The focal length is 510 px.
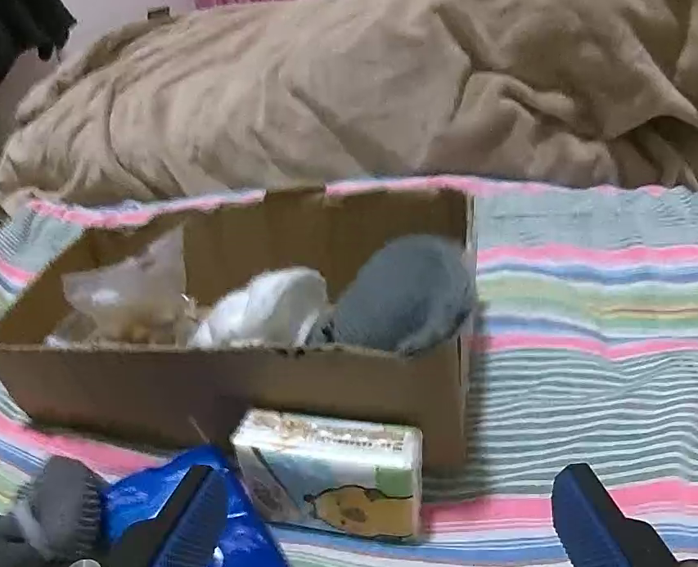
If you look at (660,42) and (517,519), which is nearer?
(517,519)

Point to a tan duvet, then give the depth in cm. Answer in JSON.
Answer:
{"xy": [479, 43], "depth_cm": 36.8}

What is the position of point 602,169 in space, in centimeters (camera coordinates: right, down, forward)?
(20.3, -9.7, 36.5)

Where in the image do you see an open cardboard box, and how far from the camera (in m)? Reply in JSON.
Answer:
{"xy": [234, 383], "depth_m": 0.179}

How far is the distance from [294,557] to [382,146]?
320 millimetres

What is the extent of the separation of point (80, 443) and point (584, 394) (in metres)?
0.253

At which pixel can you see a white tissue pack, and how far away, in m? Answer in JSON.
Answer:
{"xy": [332, 473], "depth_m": 0.156}

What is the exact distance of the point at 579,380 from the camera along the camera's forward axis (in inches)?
8.31

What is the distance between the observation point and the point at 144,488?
0.578ft

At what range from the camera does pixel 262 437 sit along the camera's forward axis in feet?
0.550

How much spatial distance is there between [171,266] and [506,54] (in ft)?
0.987

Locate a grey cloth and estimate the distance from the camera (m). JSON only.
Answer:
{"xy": [410, 293], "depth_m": 0.169}

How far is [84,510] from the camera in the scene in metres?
0.155

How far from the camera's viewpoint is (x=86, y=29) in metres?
1.995

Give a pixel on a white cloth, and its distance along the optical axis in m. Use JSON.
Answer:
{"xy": [267, 309], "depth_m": 0.188}

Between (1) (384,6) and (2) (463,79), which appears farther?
(1) (384,6)

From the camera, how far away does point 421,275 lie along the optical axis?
17.0 centimetres

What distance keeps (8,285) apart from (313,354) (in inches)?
17.30

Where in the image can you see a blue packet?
(226, 551)

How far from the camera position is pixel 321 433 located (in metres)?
0.167

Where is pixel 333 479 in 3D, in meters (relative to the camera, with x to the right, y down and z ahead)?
(-0.006, 0.064, 0.157)

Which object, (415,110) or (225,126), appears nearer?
(415,110)

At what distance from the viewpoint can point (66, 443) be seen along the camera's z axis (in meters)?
0.232
